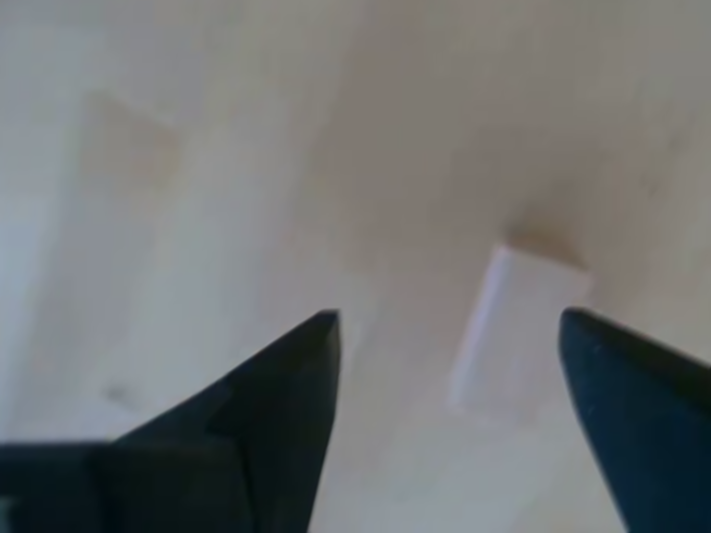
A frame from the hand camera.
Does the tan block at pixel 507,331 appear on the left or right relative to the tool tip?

right

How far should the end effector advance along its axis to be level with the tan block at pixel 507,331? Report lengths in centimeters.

approximately 5.4 cm

